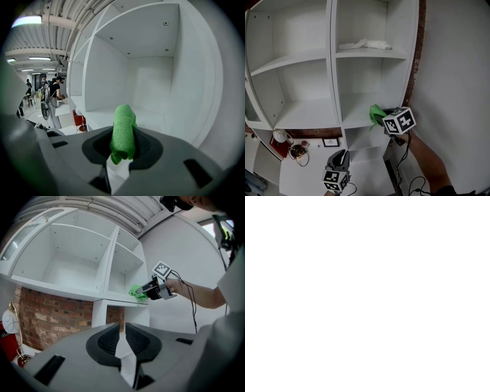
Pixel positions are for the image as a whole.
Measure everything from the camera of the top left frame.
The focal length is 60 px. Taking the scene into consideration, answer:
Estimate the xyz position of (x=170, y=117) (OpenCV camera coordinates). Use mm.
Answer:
(148, 60, 145)

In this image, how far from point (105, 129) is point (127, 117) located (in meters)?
0.041

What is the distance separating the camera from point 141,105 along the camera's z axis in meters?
0.322

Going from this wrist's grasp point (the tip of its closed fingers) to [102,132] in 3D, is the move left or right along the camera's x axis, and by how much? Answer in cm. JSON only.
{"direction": "left", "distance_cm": 2.3}

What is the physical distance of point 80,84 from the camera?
48.4 cm

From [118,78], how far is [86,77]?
0.549 feet

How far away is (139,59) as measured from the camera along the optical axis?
29.0 cm

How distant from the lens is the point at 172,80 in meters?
0.217

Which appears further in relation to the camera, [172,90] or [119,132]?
[172,90]

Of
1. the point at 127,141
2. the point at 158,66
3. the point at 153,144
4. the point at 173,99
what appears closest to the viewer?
the point at 153,144

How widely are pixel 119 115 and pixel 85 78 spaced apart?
0.539 feet

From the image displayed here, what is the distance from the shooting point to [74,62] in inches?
14.99

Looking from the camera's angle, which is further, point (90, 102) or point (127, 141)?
point (90, 102)

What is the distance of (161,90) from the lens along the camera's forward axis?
0.256 m

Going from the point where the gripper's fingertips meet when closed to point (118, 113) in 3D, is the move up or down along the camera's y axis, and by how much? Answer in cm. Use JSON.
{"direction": "up", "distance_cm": 2.3}

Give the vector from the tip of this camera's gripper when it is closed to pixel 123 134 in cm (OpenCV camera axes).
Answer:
(0.7, 0.0, -3.2)

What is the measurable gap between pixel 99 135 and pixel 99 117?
11.9 cm

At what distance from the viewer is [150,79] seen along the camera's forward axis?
0.279m

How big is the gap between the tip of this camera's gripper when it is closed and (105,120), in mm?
75

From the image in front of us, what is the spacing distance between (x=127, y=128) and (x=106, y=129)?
0.033m

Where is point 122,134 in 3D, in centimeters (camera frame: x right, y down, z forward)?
(-0.2, 5.3, 7.4)

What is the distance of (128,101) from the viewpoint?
365 millimetres

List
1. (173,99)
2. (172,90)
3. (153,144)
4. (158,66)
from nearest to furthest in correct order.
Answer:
(153,144) → (173,99) → (172,90) → (158,66)

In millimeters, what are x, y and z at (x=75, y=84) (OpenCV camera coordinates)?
(-446, -120, 440)

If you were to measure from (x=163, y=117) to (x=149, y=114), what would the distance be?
6.4 cm

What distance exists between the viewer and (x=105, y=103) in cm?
26.1
